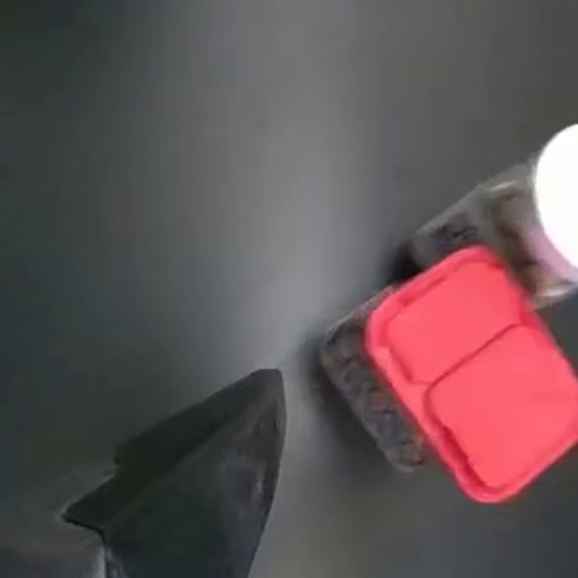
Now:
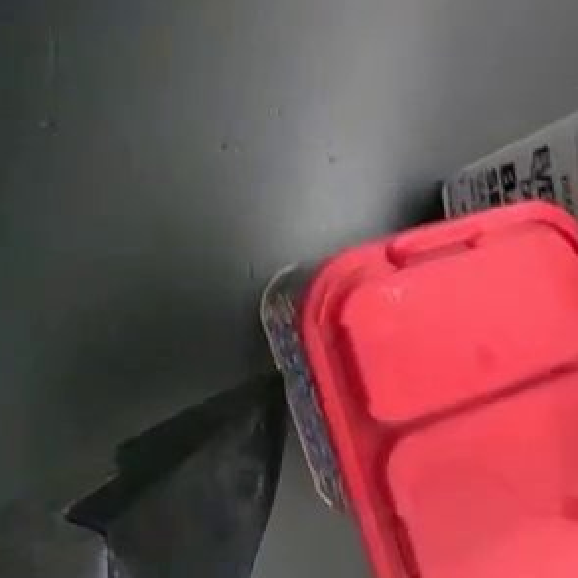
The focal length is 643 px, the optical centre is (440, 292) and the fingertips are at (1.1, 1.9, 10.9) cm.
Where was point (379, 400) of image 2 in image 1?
[418, 373]
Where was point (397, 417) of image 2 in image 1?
[430, 379]
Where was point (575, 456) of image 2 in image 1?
[526, 371]
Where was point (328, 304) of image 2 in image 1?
[378, 334]
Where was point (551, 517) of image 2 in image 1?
[523, 405]
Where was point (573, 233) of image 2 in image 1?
[489, 259]
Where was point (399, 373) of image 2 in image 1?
[424, 357]
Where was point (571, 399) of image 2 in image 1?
[515, 343]
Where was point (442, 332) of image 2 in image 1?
[439, 330]
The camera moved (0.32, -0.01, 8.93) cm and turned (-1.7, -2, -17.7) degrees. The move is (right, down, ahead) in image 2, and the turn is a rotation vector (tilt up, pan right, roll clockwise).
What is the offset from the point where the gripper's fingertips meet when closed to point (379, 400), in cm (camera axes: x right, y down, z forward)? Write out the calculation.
In image 1: (418, 373)
Lens distortion: small
With the camera's turn undone = (418, 373) rotated by (1.7, 2, 17.7) degrees = (420, 347)
Parallax in y = 347 − 400 = -53 px
Pixels from centre = 347 − 292 = 55 px
Depth = (focal length × move down − pixels from centre × move ahead) / parallax = (643 × (-0.01) − 55 × 8.93) / (-53) = (-6.43 − 491.15) / (-53) = -497.58 / (-53) = 9.4 cm
Right of the camera = (x − centre x) × depth / focal length = (379 − 440) × 9.4 / 643 = -0.9 cm
Down from the camera = (y − centre y) × depth / focal length = (400 − 292) × 9.4 / 643 = 1.6 cm
Offset = (right, down, depth) − fingertips = (-0.9, 1.6, 9.4) − (1.1, 1.9, 10.9) = (-2.0, -0.3, -1.5) cm
Between the fingers? yes
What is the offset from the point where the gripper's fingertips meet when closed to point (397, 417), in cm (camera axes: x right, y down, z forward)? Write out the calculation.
In image 1: (430, 379)
Lens distortion: small
With the camera's turn undone = (430, 379) rotated by (1.7, 2, 17.7) degrees = (429, 356)
Parallax in y = 356 − 417 = -61 px
Pixels from centre = 356 − 292 = 64 px
Depth = (focal length × move down − pixels from centre × move ahead) / parallax = (643 × (-0.01) − 64 × 8.93) / (-61) = (-6.43 − 571.52) / (-61) = -577.95 / (-61) = 9.5 cm
Right of the camera = (x − centre x) × depth / focal length = (397 − 440) × 9.5 / 643 = -0.6 cm
Down from the camera = (y − centre y) × depth / focal length = (417 − 292) × 9.5 / 643 = 1.8 cm
Offset = (right, down, depth) − fingertips = (-0.6, 1.8, 9.5) − (1.1, 1.9, 10.9) = (-1.7, -0.1, -1.4) cm
Between the fingers? yes
